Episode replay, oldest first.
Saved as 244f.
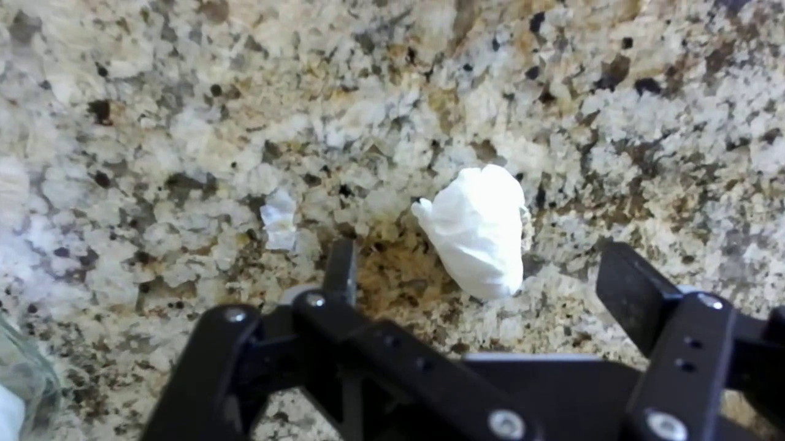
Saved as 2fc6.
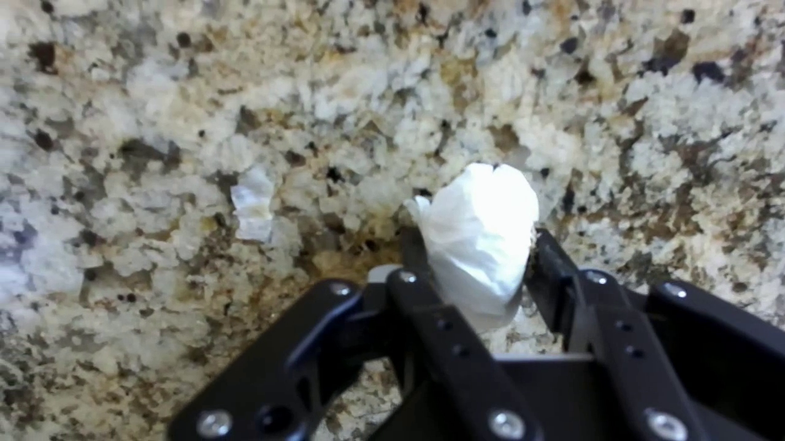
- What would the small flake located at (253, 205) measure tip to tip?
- Roughly 1.1 inches at its longest.
